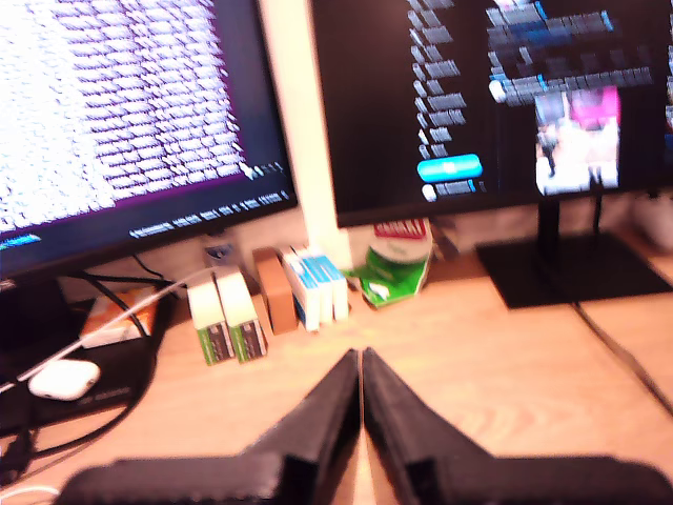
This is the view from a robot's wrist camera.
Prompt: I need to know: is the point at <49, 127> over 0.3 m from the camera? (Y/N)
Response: Y.

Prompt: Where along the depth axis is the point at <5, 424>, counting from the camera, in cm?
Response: 44.1 cm.

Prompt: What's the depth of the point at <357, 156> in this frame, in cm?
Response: 51.5 cm.

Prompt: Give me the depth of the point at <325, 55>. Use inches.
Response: 18.9 in.

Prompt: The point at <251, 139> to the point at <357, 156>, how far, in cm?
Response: 12.6 cm.

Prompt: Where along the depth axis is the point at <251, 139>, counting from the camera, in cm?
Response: 54.5 cm.

